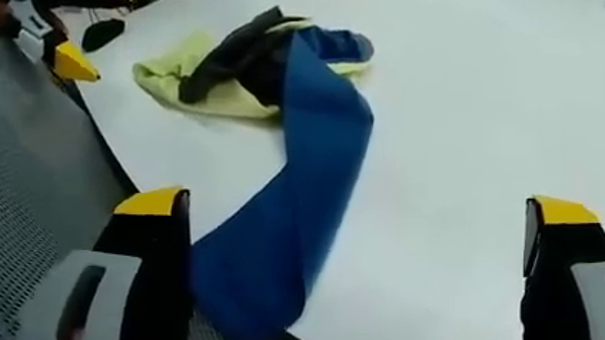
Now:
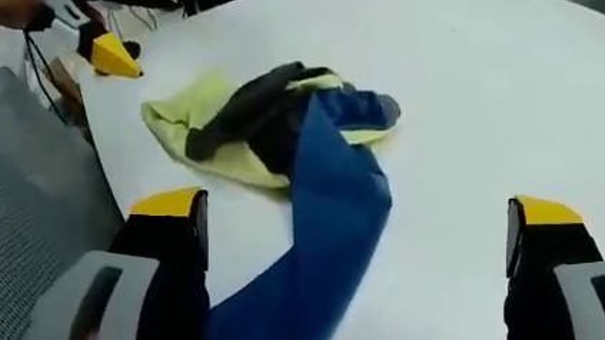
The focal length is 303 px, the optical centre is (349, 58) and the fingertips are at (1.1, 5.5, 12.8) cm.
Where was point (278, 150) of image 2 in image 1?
[266, 84]
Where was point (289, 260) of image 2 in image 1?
[283, 178]
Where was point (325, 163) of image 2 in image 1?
[311, 86]
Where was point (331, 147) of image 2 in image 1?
[315, 77]
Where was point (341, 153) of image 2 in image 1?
[324, 77]
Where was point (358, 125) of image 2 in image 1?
[337, 58]
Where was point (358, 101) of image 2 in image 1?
[335, 39]
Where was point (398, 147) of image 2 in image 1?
[375, 80]
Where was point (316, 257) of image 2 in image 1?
[310, 172]
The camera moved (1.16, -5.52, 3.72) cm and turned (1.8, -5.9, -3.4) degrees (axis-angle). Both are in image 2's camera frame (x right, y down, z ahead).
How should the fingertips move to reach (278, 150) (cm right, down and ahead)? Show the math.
Same point in image 1: (266, 84)
Lens distortion: too large to triangulate
Depth by eye ≈ 26.0 cm
Right of the camera ≈ -6.4 cm
Down from the camera ≈ 8.3 cm
From the fingertips = (right, down, depth) − fingertips = (-6.4, 8.3, 26.0) − (1.1, 5.5, 12.8) = (-7.5, 2.8, 13.2) cm
Would closing now pinch that exact spot? no
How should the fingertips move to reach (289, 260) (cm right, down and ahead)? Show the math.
Same point in image 1: (283, 178)
Lens distortion: too large to triangulate
Depth by eye ≈ 19.4 cm
Right of the camera ≈ -4.6 cm
Down from the camera ≈ 15.7 cm
From the fingertips = (right, down, depth) − fingertips = (-4.6, 15.7, 19.4) − (1.1, 5.5, 12.8) = (-5.7, 10.2, 6.6) cm
Would closing now pinch that exact spot? no
